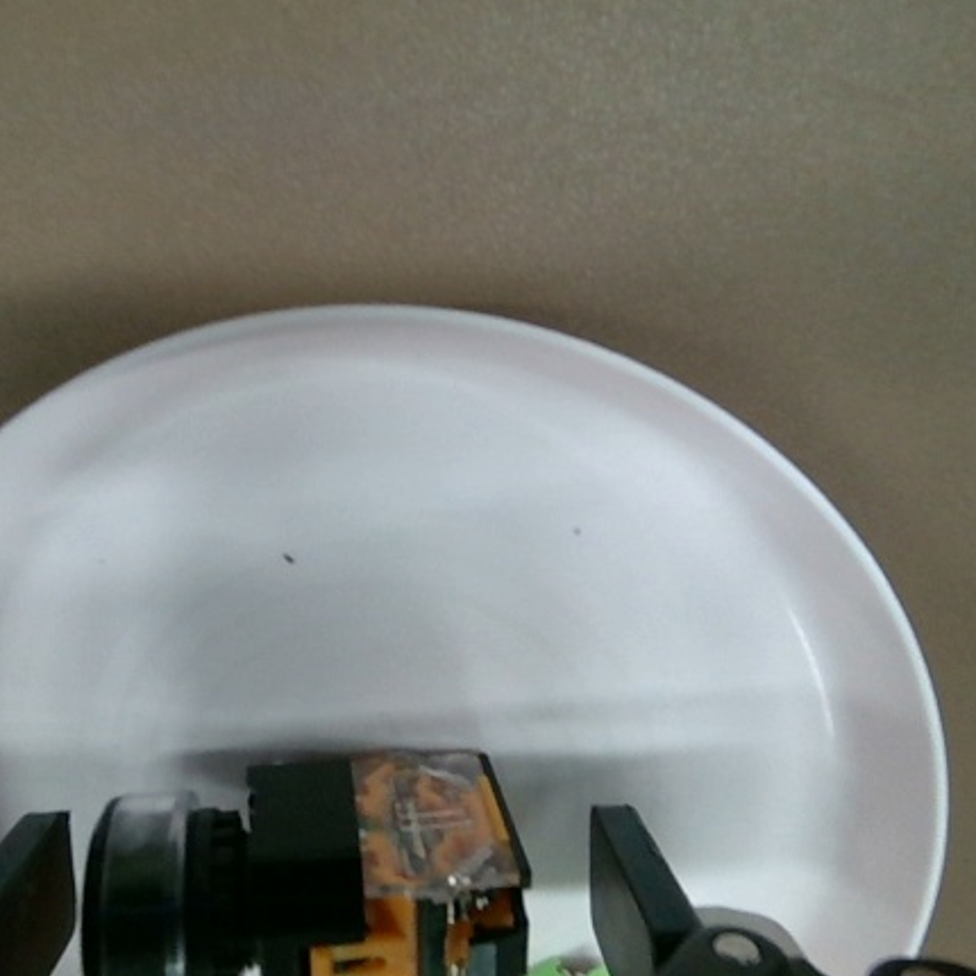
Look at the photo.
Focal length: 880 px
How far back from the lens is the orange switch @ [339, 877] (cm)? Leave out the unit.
13.2
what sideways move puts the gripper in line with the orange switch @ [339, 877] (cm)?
right 0.3
